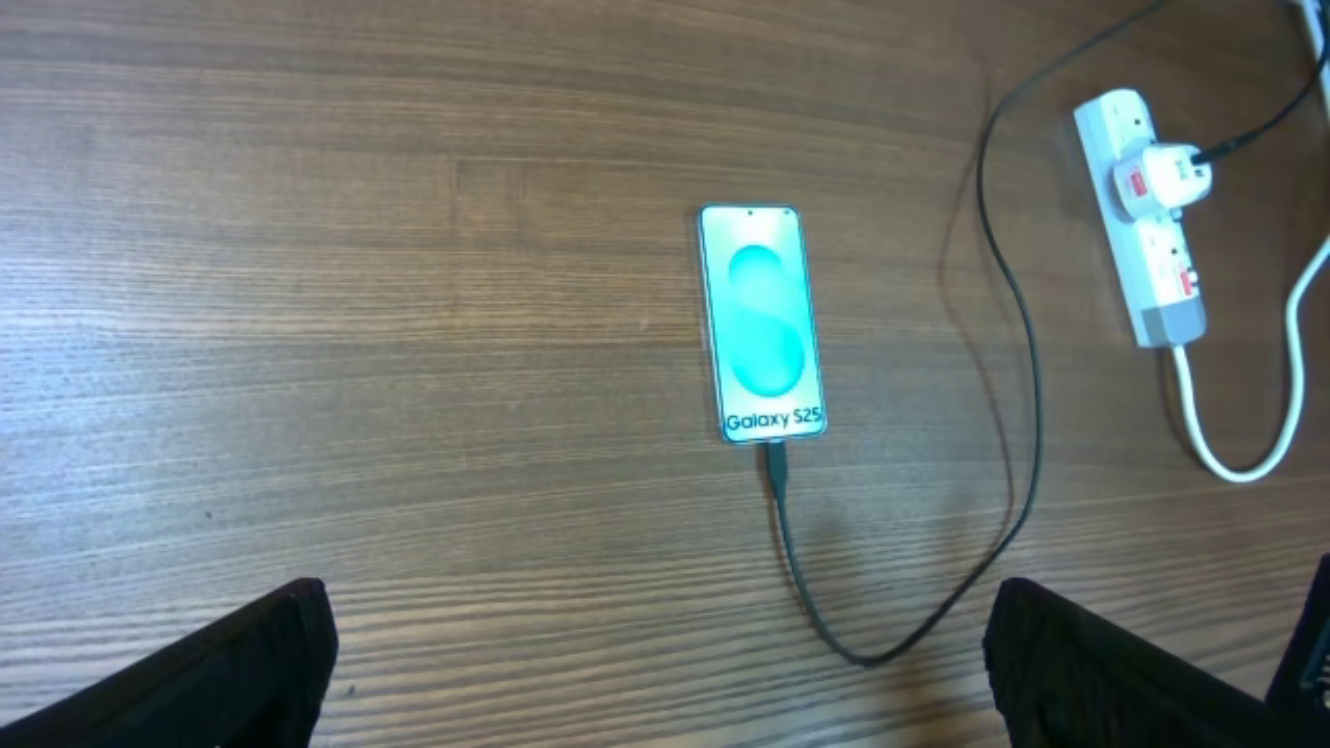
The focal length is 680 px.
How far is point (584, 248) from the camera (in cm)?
38.9
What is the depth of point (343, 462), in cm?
33.1
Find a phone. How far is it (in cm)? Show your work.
Position in the image: (755, 260)
Edge pixels: (748, 206), (775, 439)
Size in pixels = √((775 - 748)² + (439 - 206)²) = 235 px
True size ≈ 14.5 cm
Depth = focal length · true size / size in pixels = 680 · 14.5 / 235 = 42.0 cm
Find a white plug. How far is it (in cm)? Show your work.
Position in the image: (1160, 183)
Edge pixels: (1151, 143), (1173, 208)
Size in pixels = √((1173 - 1151)² + (208 - 143)²) = 69 px
True size ≈ 5.1 cm
Depth = focal length · true size / size in pixels = 680 · 5.1 / 69 = 50.3 cm
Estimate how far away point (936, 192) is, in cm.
48.6
